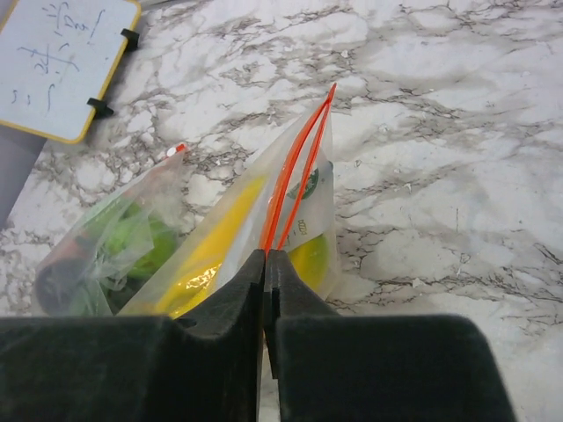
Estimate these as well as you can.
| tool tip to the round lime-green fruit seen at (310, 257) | 8 centimeters |
